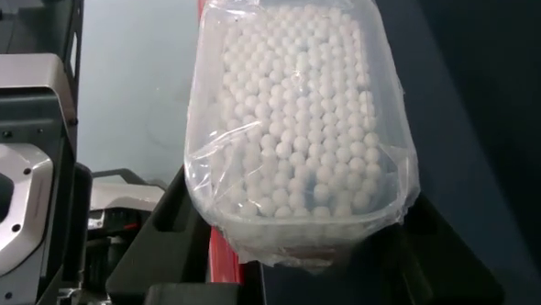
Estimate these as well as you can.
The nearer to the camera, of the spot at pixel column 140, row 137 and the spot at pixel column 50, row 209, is the spot at pixel column 50, row 209.
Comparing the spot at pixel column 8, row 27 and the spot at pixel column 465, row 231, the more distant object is the spot at pixel column 8, row 27.
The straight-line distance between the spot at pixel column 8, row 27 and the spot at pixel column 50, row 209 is 246 mm.
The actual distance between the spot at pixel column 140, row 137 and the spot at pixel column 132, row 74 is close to 285 mm.
